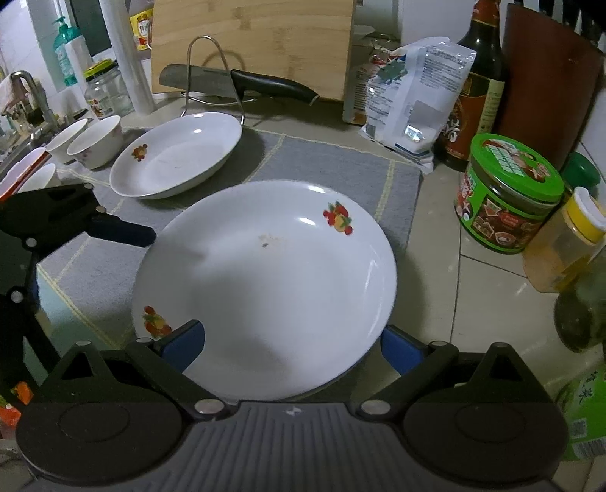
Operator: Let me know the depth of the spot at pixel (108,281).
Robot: That's 0.238 m.
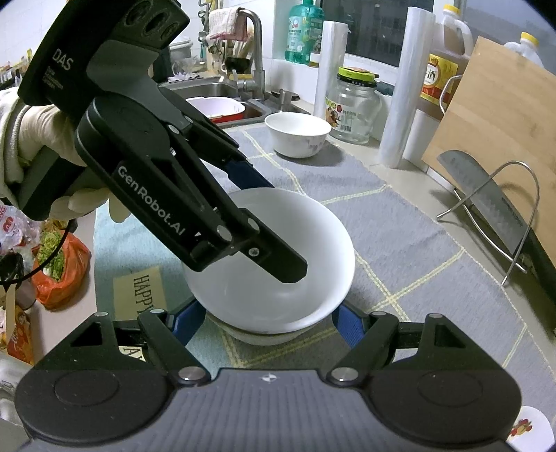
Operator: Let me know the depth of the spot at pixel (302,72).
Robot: That's 0.658 m.
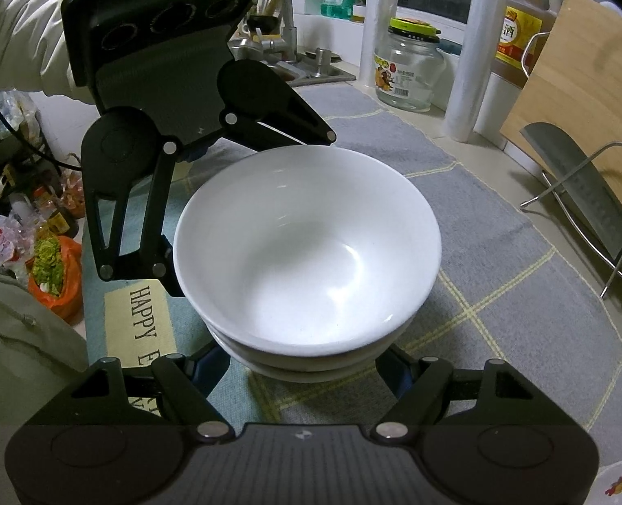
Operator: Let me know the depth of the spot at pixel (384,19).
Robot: That's 0.398 m.
